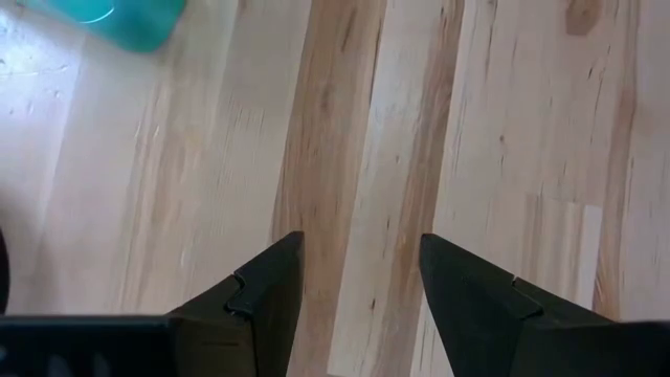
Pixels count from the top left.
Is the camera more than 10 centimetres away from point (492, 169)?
Yes.
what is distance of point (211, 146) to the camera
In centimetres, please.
About 19.3 centimetres.
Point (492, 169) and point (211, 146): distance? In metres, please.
My estimate is 0.157 metres.
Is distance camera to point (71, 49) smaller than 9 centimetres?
No.
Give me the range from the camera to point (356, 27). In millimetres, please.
Roughly 197 millimetres from the viewpoint.
